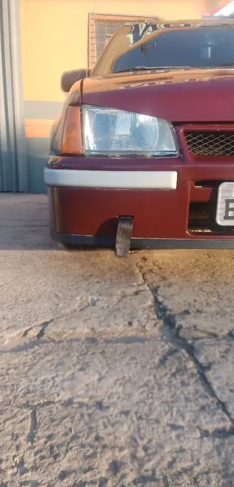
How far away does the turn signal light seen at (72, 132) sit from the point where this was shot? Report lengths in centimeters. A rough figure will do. 193 centimeters
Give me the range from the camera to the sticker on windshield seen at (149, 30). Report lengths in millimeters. 2735 millimeters
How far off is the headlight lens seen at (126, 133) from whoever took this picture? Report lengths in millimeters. 1914 millimeters
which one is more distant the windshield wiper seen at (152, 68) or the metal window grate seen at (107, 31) The metal window grate
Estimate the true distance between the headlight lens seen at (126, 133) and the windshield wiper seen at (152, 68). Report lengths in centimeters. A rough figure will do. 63 centimeters
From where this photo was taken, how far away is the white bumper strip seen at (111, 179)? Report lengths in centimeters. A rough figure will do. 187 centimeters
